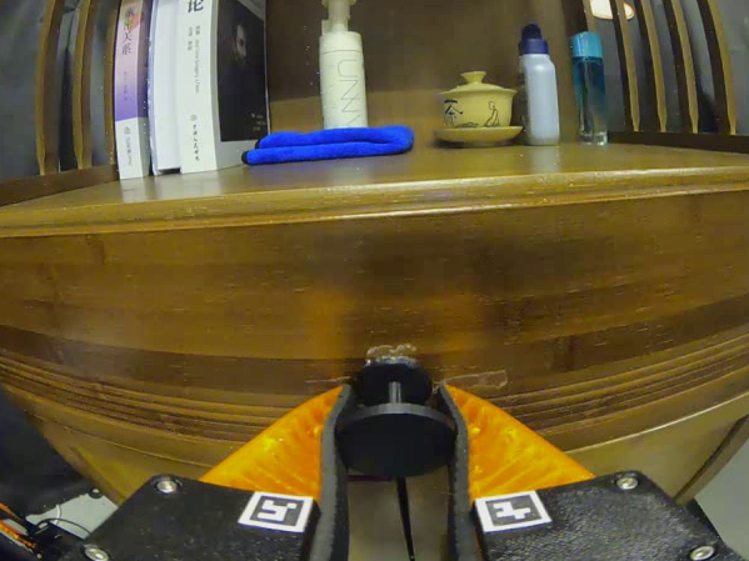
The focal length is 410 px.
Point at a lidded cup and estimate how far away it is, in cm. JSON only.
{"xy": [478, 105], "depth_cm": 35.7}
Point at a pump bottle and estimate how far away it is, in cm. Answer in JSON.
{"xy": [341, 61], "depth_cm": 35.6}
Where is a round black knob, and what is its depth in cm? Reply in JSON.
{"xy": [395, 436], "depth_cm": 10.7}
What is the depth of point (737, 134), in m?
0.219
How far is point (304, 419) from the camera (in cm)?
11.6
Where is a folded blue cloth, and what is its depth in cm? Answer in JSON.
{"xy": [329, 144], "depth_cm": 33.6}
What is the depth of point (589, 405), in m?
0.152
